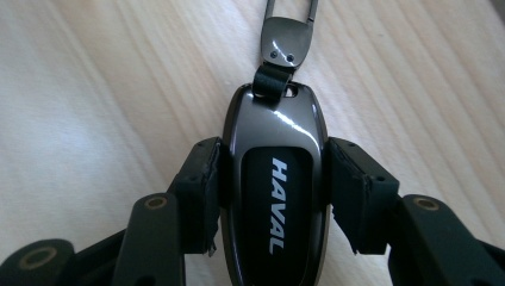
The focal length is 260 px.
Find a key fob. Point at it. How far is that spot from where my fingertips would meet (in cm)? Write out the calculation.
Where the fingertips would meet: at (272, 157), depth ≈ 11.2 cm
Key fob: at (274, 210), depth ≈ 8.5 cm
Ahead = object depth − fingertip depth = 8.5 − 11.2 = -2.7 cm
Right of the fingertips ≈ -0.1 cm
Down from the fingertips ≈ 1.6 cm
Straight-line distance = √(ahead² + right² + down²) = √((-2.7)² + (-0.1)² + 1.6²) = 3.1 cm
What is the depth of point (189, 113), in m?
0.113
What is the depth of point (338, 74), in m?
0.115
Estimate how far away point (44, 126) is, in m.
0.111
